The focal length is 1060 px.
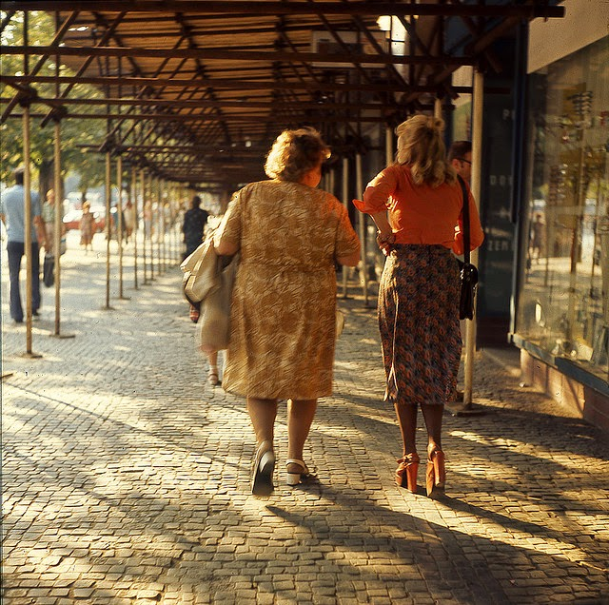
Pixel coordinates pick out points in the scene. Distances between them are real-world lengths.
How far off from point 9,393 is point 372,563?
4858mm

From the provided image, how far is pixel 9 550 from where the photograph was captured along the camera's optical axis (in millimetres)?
4531

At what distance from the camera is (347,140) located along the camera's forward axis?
51.7 ft

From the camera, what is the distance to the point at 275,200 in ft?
17.7

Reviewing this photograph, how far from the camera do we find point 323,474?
19.3 ft

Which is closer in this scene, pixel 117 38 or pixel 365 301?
pixel 117 38

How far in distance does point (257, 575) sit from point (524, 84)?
624 cm

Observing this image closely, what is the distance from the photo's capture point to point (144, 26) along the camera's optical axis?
1030 cm

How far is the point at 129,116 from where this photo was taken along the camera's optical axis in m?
11.9

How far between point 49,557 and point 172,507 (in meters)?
0.88

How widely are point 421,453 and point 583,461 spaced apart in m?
0.97

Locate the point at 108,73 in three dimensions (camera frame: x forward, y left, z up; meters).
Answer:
(12.69, 2.35, 2.75)

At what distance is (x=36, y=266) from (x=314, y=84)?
6060mm

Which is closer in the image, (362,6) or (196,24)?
(362,6)

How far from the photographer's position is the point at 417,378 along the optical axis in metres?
5.54

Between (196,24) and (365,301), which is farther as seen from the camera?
(365,301)

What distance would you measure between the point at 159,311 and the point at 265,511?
10.9 meters

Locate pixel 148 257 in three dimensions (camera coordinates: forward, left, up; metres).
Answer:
(35.22, 5.19, 1.51)

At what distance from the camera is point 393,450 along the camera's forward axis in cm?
652

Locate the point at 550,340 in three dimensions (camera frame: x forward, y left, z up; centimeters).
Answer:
(844, -197, -30)

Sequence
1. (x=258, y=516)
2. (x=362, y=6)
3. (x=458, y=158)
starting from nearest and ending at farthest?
(x=258, y=516), (x=362, y=6), (x=458, y=158)

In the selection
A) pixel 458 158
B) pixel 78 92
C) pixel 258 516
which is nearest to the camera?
pixel 258 516

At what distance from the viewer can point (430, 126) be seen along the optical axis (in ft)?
18.1
